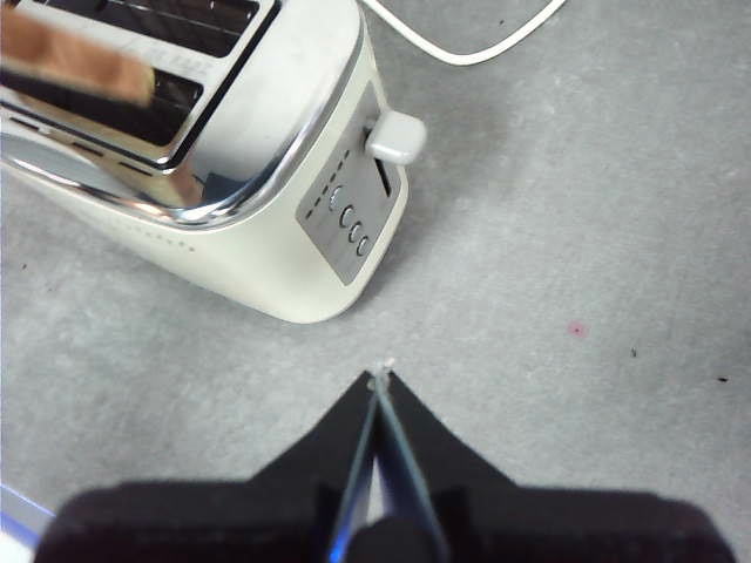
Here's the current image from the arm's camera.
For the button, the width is 0.03 m.
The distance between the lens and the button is 0.28 m.
